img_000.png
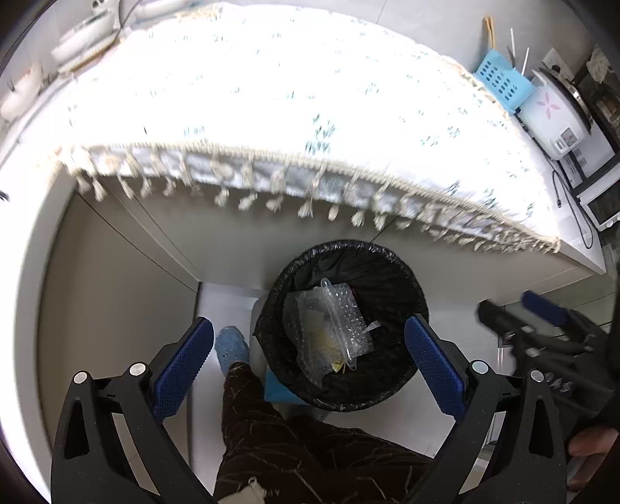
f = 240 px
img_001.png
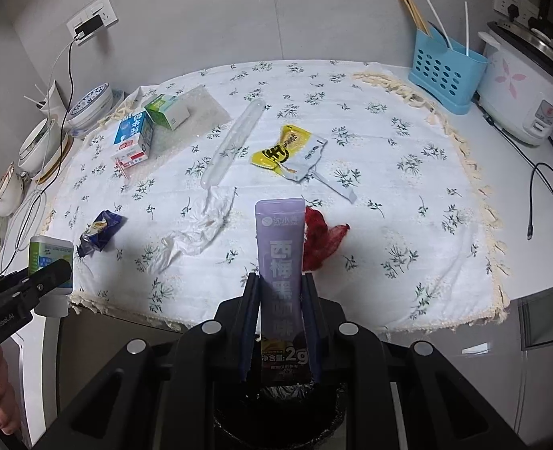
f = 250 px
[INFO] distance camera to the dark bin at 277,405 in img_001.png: 50.9 centimetres
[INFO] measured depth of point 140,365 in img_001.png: 5.6 centimetres
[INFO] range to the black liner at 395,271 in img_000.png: 41.2 centimetres
